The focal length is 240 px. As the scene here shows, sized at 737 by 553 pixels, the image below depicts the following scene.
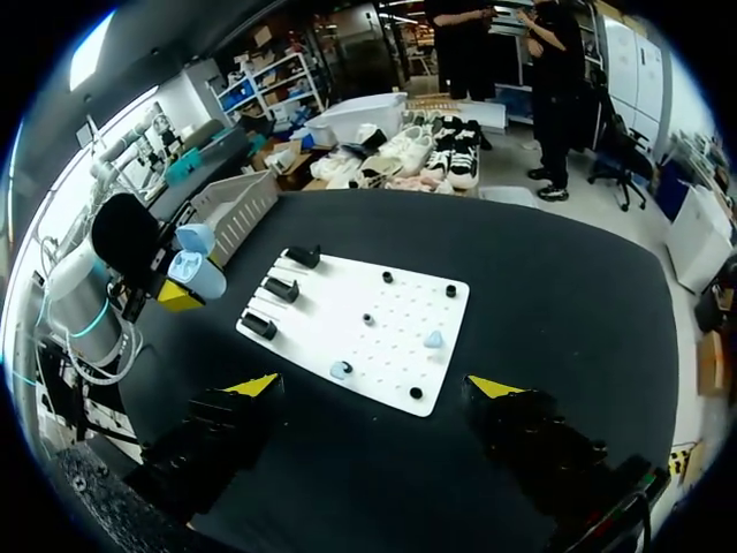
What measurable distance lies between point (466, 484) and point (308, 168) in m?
2.03

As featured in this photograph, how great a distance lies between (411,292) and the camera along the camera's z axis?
288 millimetres

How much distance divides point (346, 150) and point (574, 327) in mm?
1071

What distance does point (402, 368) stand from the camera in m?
0.24

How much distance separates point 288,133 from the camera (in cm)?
278.9

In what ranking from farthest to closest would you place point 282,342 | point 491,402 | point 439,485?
point 282,342 → point 439,485 → point 491,402

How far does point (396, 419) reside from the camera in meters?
0.22

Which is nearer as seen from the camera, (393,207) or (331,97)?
(393,207)

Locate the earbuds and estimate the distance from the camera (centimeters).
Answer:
(342,369), 23.7 centimeters

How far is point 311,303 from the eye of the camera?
0.32 metres

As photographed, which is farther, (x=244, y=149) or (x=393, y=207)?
(x=244, y=149)

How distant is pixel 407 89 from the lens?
3.17 metres

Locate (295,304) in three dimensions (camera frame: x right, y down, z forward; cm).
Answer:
(-10.8, 2.1, 32.2)

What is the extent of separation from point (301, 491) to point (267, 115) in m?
4.45

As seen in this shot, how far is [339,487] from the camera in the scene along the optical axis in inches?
7.41

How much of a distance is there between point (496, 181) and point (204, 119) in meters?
5.00

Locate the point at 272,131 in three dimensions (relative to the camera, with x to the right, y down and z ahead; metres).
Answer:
(-1.552, -2.415, 2.922)

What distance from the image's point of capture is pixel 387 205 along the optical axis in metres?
0.41
